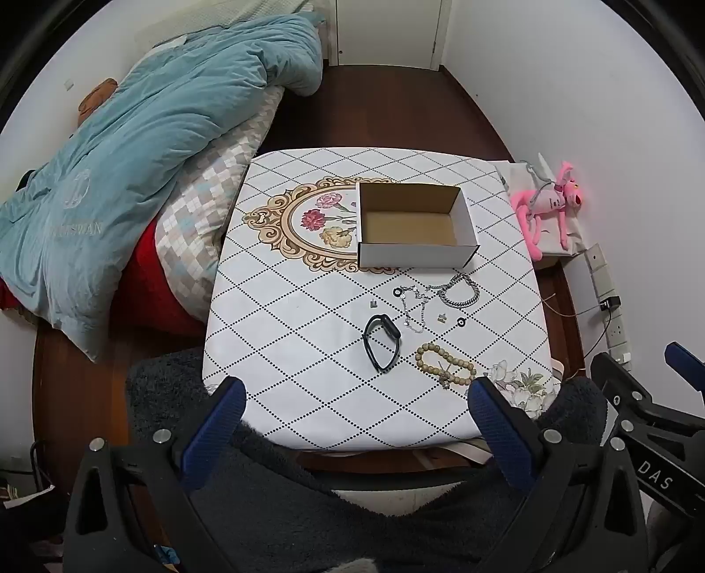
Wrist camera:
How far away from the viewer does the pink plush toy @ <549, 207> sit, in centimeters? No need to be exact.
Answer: I'd say 74 cm.
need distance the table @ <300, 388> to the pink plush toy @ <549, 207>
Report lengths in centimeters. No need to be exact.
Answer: 97 cm
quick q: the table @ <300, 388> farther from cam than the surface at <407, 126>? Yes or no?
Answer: no
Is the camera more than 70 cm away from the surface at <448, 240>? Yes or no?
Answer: no
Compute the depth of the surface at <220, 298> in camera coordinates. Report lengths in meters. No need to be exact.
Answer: Its depth is about 0.40 m.
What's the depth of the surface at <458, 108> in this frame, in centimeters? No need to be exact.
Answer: I'd say 138 cm.
